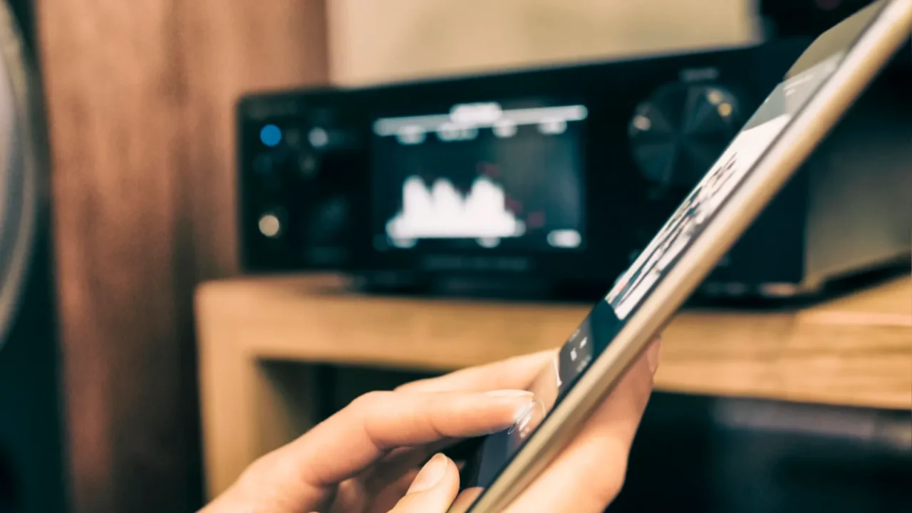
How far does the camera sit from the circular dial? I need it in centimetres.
Approximately 48.8 centimetres.
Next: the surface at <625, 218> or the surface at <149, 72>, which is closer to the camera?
It's the surface at <625, 218>.
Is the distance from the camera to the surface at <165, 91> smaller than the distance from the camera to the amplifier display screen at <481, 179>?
no
